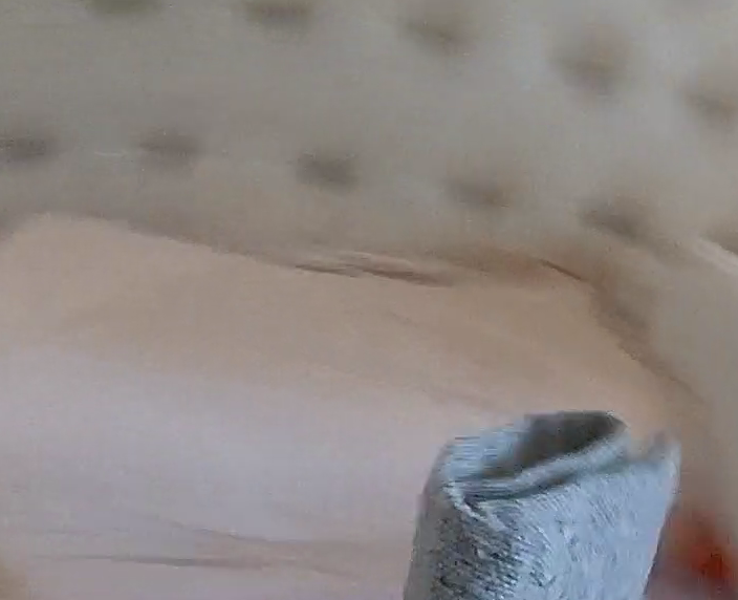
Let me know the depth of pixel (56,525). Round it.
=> 47 centimeters
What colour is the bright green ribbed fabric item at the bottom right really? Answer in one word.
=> Grey
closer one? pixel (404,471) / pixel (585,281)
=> Pixel (404,471)
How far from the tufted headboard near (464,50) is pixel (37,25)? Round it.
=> 47 centimeters
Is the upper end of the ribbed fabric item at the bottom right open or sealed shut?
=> Its upper end is open, with a dark hollow visible inside.
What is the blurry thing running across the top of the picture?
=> It is a padded, beige surface with rows of dimples, like a tufted headboard.
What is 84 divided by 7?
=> 84 divided by 7 is 12.
